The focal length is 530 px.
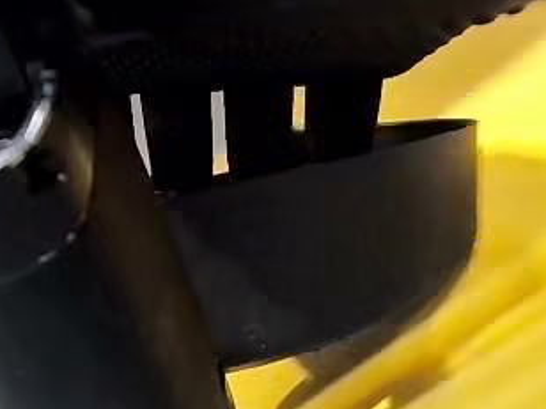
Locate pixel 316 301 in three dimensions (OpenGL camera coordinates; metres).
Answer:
(0.006, -0.013, -0.072)

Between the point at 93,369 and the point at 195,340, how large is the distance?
13 mm

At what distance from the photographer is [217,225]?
0.07 m

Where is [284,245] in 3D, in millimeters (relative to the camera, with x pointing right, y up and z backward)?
(1, -5, -69)

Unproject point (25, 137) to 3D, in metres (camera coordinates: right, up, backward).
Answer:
(-0.022, 0.006, -0.047)

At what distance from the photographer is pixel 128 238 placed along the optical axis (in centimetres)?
5.5

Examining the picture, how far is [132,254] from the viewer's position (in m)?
0.06

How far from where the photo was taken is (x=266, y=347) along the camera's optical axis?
0.07 meters

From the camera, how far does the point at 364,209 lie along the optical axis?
74 mm

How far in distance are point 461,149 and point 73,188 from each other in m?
0.06

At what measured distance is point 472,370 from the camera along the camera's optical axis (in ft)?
0.38

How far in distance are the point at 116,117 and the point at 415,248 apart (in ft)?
0.15

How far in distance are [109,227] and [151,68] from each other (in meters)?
0.02

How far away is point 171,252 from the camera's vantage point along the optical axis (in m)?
0.06

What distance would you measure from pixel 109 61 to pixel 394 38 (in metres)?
0.03

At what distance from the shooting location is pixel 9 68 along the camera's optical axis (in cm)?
5.2

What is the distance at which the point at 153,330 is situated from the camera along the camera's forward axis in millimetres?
58
